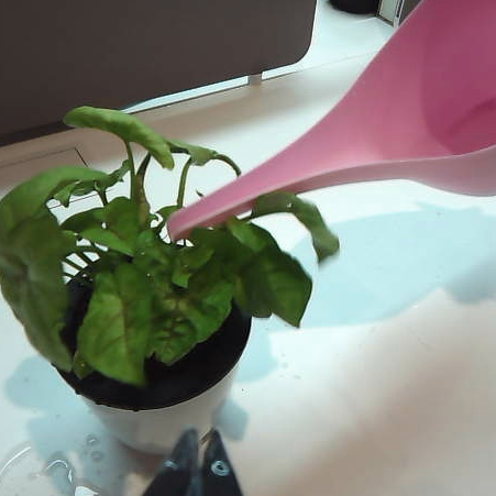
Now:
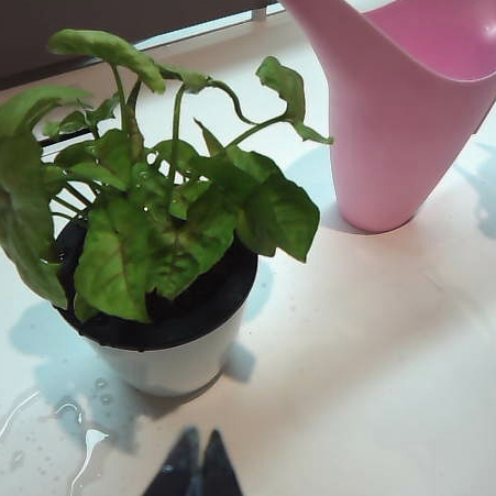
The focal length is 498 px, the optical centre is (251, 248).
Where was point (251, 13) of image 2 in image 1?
[247, 78]
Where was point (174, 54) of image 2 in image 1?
[174, 114]
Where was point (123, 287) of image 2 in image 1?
[124, 350]
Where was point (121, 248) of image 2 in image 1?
[124, 310]
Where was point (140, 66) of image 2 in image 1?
[152, 144]
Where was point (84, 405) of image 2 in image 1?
[74, 462]
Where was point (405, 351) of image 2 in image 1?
[394, 411]
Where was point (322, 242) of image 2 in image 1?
[314, 300]
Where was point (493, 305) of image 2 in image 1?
[479, 366]
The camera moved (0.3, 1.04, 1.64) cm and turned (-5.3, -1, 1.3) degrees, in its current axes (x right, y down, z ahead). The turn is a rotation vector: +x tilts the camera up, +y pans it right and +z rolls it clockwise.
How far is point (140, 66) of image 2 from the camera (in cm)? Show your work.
In image 1: (152, 144)
Lens distortion: small
Without the rotation = (152, 144) rotated by (5.3, 1, -1.3) degrees = (156, 98)
Disparity in y = 98 - 66 = 32 px
Pixels from centre = 98 - 248 = -150 px
Depth = (focal length * move down - pixels from centre * move ahead) / disparity = (498 * 1.04 - (-150) * 1.64) / 32 = (517.92 - (-246)) / 32 = 763.92 / 32 = 23.9 cm
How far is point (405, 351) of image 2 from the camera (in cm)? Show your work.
In image 1: (394, 411)
Lens distortion: small
Without the rotation = (394, 411) rotated by (5.3, 1, -1.3) degrees = (403, 359)
Disparity in y = 359 - 351 = 8 px, too small to triangulate
Estimated depth ~ 42.3 cm
